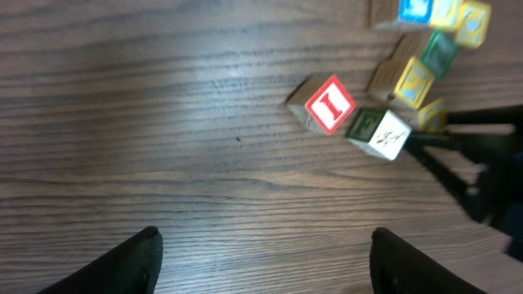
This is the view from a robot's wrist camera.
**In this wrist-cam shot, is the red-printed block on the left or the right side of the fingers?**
Right

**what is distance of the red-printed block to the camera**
Approx. 0.179 metres

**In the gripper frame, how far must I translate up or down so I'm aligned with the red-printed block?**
0.020 metres up

